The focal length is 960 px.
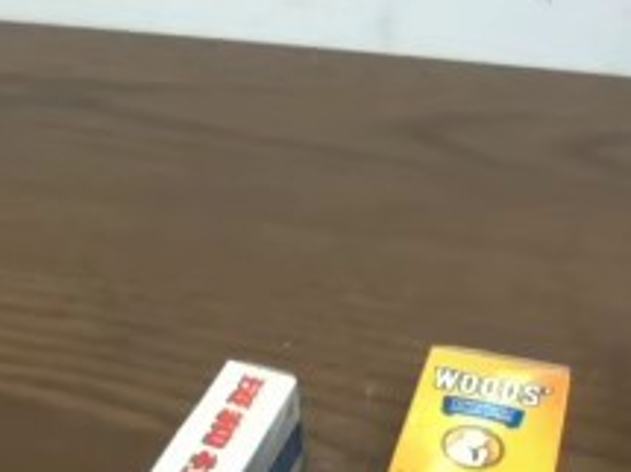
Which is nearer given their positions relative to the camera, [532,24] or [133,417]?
[133,417]

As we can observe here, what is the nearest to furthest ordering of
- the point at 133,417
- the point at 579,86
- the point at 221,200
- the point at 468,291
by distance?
1. the point at 133,417
2. the point at 468,291
3. the point at 221,200
4. the point at 579,86

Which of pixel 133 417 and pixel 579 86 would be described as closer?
pixel 133 417

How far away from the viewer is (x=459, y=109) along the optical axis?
552 mm

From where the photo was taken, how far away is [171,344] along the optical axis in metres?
0.371

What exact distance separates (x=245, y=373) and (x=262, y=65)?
13.43 inches

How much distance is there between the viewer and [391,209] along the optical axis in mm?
463

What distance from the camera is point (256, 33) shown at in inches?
24.22

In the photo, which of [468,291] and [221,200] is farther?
[221,200]

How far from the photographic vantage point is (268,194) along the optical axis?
1.537 ft

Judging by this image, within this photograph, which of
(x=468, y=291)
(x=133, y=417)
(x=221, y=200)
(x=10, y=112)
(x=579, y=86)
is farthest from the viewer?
(x=579, y=86)

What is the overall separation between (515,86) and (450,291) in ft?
0.693

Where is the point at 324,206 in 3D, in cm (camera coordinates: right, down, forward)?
(0.3, -1.3, 46.3)

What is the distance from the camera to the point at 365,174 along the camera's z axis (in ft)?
1.602

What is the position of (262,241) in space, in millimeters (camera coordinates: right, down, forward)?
(-25, 3, 434)

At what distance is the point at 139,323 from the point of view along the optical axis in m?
0.380

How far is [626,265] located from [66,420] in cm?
25.3

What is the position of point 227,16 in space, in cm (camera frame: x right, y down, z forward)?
(-5.7, -13.7, 61.3)

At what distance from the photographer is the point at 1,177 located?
1.547 ft

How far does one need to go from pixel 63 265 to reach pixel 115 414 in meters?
0.098

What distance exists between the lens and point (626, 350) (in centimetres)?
38.3

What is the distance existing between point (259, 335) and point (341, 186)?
12.4cm

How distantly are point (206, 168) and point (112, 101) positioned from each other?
9.6 cm
